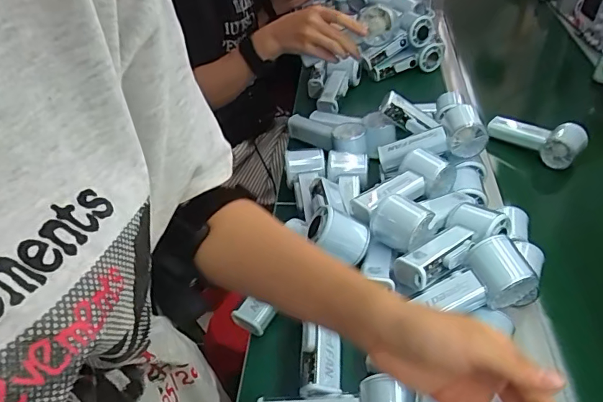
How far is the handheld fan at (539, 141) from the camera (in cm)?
79.0
